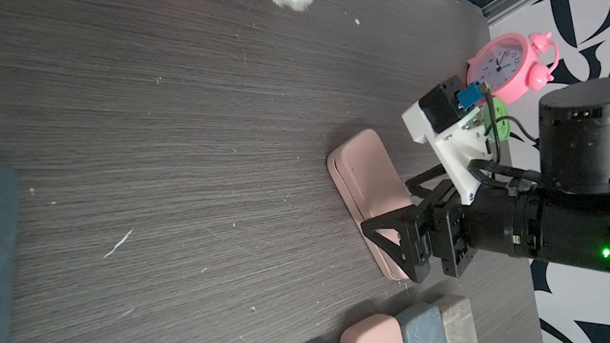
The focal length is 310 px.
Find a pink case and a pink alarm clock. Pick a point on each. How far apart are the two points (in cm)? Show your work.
Pink case: pixel (372, 339), depth ≈ 31.6 cm
Pink alarm clock: pixel (506, 65), depth ≈ 51.4 cm
Difference in the image plane ≈ 42.3 cm
Depth difference = 51.4 − 31.6 = 19.8 cm
Total distance = √(difference in the image plane² + depth difference²) = √(42.3² + 19.8²) = 46.7 cm
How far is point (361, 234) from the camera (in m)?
0.36
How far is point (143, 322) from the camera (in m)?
0.23
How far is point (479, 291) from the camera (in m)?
0.51
